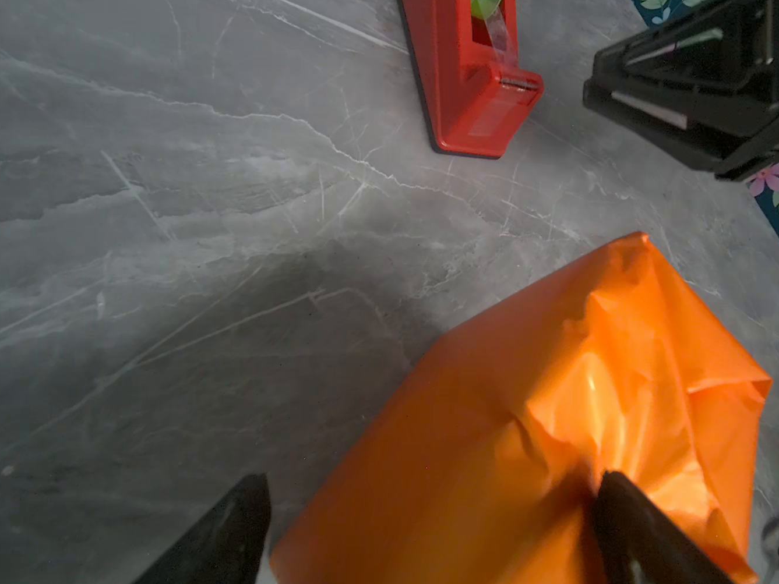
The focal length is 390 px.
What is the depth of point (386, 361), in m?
0.21
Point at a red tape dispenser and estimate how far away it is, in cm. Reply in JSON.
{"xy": [483, 93], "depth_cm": 24.3}
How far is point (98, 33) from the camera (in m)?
0.20
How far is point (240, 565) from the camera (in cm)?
8.2
